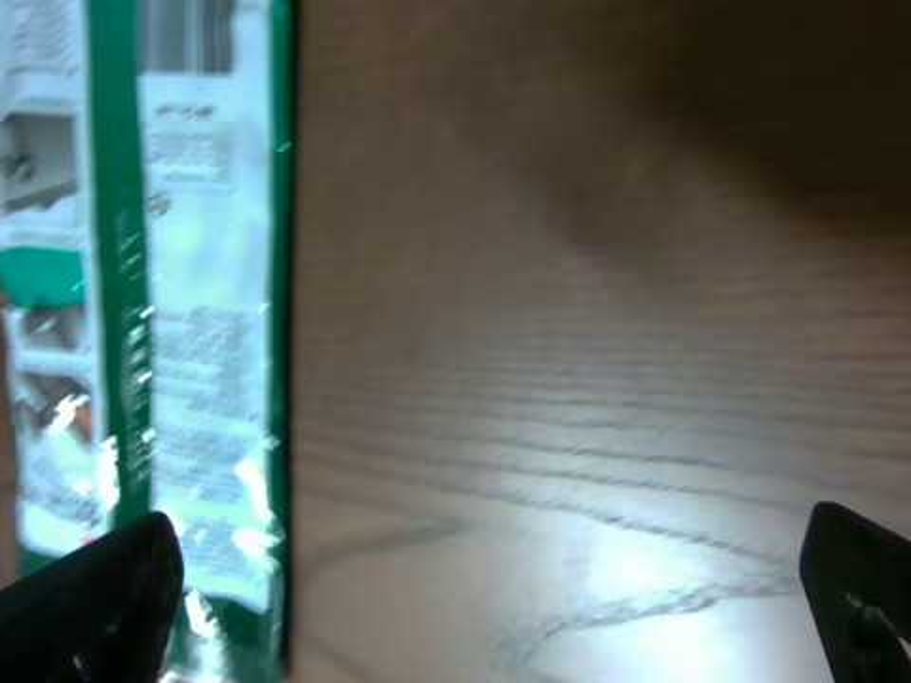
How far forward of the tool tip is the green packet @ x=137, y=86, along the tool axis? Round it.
roughly 0.15 m
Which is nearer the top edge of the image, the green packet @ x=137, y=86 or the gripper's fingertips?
the green packet @ x=137, y=86
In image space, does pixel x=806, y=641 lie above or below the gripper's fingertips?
below
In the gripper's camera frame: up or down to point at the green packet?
up
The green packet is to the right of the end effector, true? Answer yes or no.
no
